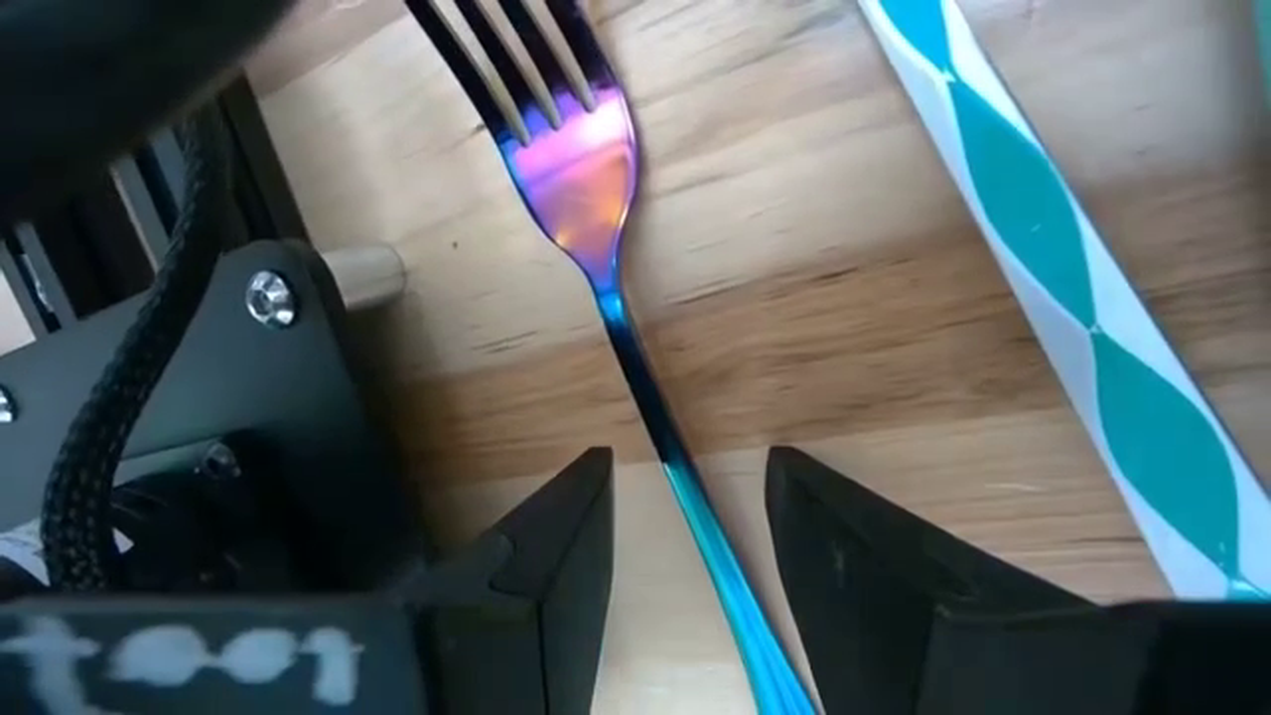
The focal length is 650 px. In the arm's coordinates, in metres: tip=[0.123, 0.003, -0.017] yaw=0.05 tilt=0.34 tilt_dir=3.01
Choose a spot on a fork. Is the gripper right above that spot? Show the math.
Fork: pixel (580, 169)
Where the gripper would land: (699, 475)
Offset right in the image ≈ -0.021 m
Offset up in the image ≈ 0.050 m
Image right, in the arm's axes = (cos(yaw), sin(yaw)) = (cos(0.05), sin(0.05)) = (0.999, 0.050)
Image up, in the arm's axes = (-sin(yaw), cos(yaw)) = (-0.050, 0.999)
Move = offset right * image right + offset up * image up = -0.021 * (0.999, 0.050) + 0.050 * (-0.050, 0.999) = (-0.023, 0.049) m
Goal = tip + move = (0.123, 0.003) + (-0.023, 0.049) = (0.100, 0.052) m
Distance to move = sqrt((-0.023)^2 + 0.049^2) = 0.054 m
Lined up (within 0.02 m)? 0.054 >= 0.02, so no
